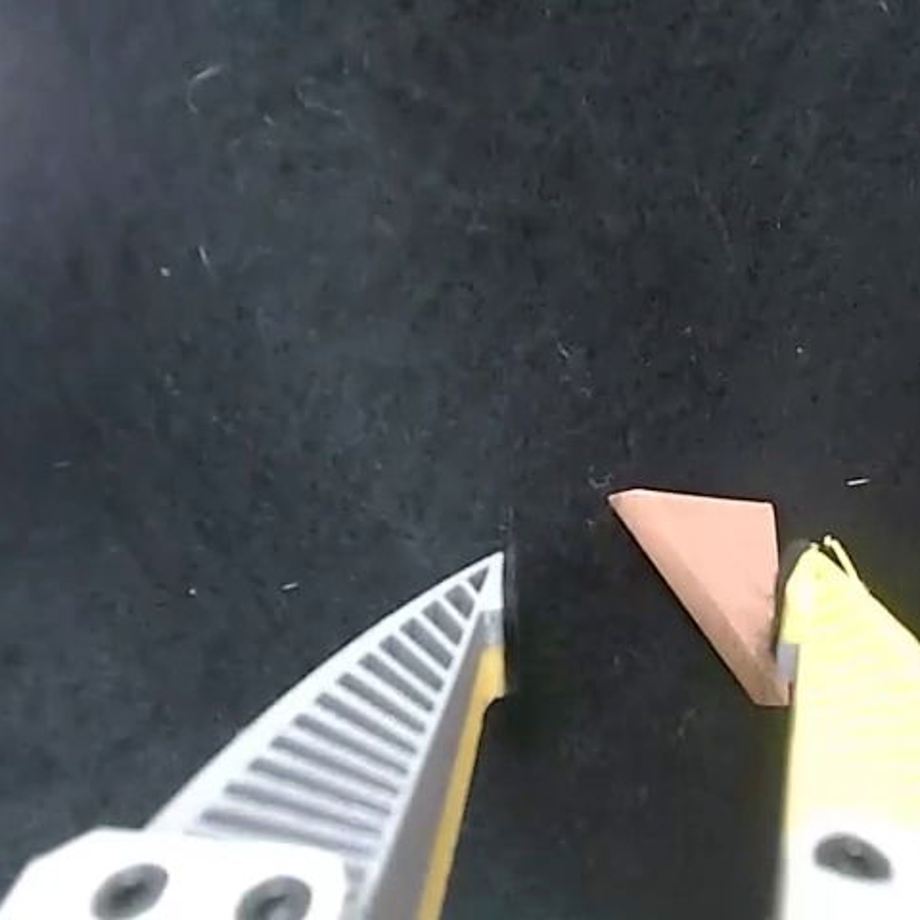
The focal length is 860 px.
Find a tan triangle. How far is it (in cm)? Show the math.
Location: (706, 566)
Opposite edges: (684, 609), (778, 541)
Size in pixels = sqrt((778 - 684)^2 + (609 - 541)^2) = 116 px
True size: about 2.2 cm
Depth = focal length * true size / size in pixels = 860 * 2.2 / 116 = 16.3 cm
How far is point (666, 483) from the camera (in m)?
0.171
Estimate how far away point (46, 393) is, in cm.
17.2
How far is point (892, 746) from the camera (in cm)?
9.2
